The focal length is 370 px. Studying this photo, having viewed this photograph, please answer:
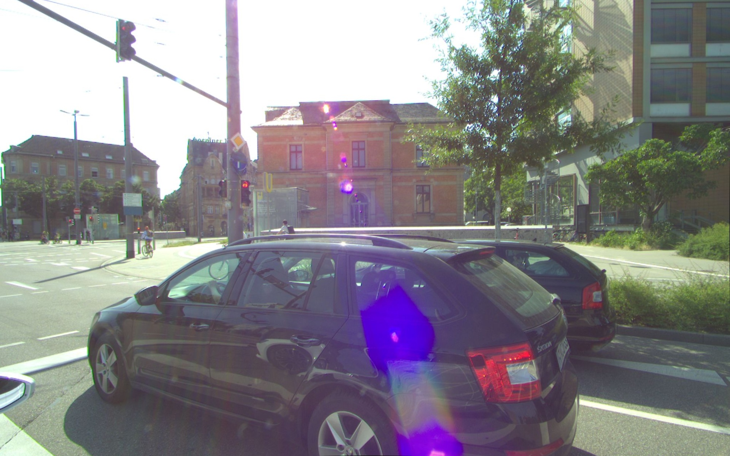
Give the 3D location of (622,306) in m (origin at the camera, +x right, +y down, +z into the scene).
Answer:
(4.24, 1.13, 6.14)

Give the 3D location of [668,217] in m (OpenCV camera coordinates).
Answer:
(18.38, -1.04, 22.66)

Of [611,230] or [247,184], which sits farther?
[611,230]

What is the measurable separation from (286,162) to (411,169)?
12.2 meters

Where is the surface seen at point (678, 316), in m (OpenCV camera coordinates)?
(4.77, 1.20, 5.69)

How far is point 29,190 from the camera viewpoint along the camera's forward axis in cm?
6210

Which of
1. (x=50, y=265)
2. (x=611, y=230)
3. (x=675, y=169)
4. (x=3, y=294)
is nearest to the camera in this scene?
(x=3, y=294)

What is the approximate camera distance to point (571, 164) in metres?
31.7

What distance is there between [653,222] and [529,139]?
25091 mm

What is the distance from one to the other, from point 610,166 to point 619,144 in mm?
20284

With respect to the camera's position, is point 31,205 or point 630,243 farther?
point 31,205

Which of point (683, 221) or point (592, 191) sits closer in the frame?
point (683, 221)

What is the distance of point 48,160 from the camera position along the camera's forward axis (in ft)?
236

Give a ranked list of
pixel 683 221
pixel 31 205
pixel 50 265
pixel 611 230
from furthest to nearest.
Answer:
pixel 31 205 → pixel 611 230 → pixel 683 221 → pixel 50 265

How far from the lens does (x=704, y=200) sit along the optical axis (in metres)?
22.9

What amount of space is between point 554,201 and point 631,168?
11.3 meters

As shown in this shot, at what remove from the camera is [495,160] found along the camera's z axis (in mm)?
7257

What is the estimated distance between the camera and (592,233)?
94.8 feet

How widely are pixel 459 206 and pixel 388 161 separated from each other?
7.96 metres

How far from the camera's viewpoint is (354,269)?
7.68 ft

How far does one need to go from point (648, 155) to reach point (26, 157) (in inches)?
3696

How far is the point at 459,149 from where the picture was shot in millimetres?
7460

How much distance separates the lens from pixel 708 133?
19875 mm
